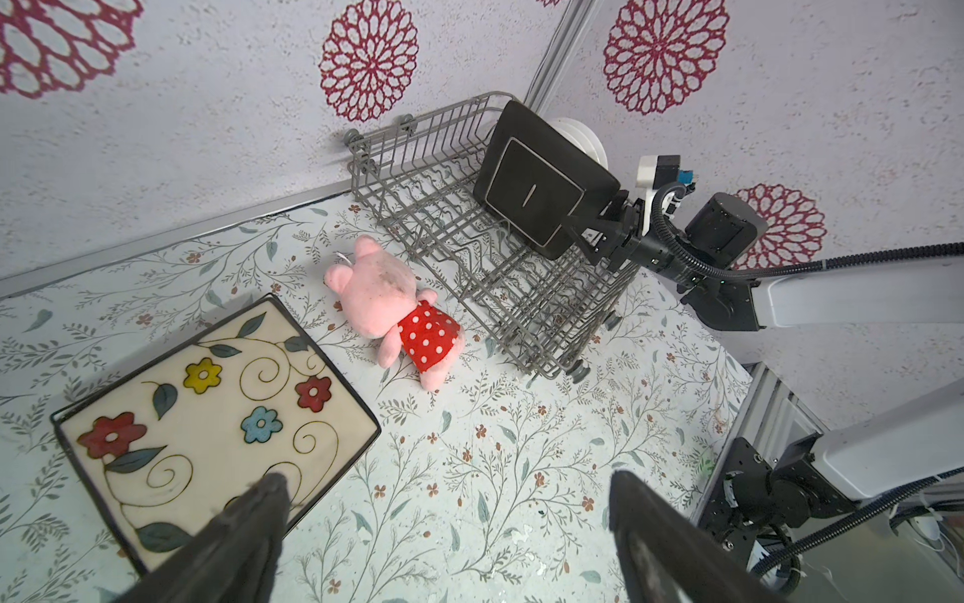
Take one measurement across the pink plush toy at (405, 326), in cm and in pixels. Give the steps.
Physical size ≈ 18.4 cm
Edges: (342, 264), (449, 369)
Apparent size = sqrt((449 - 342)^2 + (369 - 264)^2) = 150 px
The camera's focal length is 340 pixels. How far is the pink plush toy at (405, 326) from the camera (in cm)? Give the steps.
Distance = focal length * physical size / apparent size = 340 * 18.4 / 150 = 41.7 cm
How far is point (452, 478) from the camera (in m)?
0.419
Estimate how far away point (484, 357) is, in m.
0.515
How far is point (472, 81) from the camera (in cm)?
67.4
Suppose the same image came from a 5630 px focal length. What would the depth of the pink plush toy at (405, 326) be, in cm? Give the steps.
Distance = focal length * physical size / apparent size = 5630 * 18.4 / 150 = 690.6 cm
